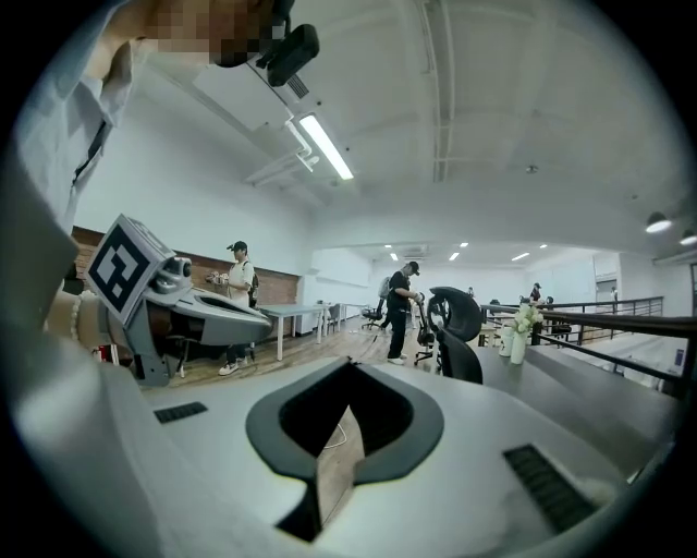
Tell me the distance from the viewpoint to the spot at x=304, y=310. Tell me briefly.
Answer: Looks like 8.8 feet.
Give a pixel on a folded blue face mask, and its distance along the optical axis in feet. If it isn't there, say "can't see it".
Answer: can't see it
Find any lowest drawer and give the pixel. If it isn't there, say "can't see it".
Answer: can't see it
From where the camera sits, does the chair at x=459, y=326 lie nearer than the spot at x=340, y=192? Reply YES or NO. If it isn't there, say "can't see it".
Answer: YES
